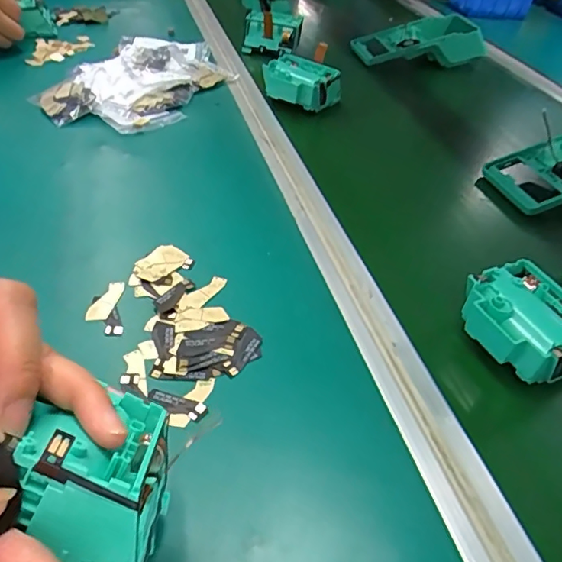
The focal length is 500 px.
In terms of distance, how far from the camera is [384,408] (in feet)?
0.96

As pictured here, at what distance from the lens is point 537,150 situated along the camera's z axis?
0.52 meters

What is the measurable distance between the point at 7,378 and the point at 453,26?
0.79 metres

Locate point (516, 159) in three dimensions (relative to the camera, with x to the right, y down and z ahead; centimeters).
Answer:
(23.9, -12.3, 51.0)

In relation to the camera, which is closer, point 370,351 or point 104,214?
point 370,351

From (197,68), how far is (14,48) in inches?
9.48

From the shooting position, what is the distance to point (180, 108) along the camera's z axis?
1.835 ft

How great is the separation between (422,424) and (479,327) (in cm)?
7.8

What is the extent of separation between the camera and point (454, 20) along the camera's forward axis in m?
0.76

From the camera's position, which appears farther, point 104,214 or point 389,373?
point 104,214

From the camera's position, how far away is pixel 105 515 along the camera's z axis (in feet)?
0.52

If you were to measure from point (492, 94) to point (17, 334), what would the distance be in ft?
2.44

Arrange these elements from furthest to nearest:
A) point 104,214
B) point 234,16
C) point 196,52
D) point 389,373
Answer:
point 234,16
point 196,52
point 104,214
point 389,373

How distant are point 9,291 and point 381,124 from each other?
51.6 centimetres

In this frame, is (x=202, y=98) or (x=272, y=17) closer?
(x=202, y=98)

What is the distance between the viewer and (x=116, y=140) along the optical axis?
508mm

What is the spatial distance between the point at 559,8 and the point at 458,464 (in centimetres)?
117.1

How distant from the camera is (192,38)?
2.418 ft

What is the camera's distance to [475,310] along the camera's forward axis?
32.3 centimetres

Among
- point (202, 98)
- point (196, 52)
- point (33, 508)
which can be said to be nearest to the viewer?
point (33, 508)

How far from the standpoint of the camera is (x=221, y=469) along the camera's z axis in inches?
10.27

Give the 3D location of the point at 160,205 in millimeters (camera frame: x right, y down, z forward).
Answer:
(-107, -68, 446)

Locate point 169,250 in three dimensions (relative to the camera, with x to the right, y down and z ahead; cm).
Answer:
(-8.4, -2.3, 37.9)
